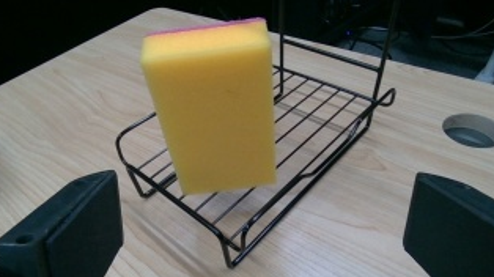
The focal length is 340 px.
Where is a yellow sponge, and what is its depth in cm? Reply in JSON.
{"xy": [206, 63], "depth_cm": 17.8}
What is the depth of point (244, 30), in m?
0.183
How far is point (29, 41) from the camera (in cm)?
74.8
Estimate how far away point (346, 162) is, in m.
0.304
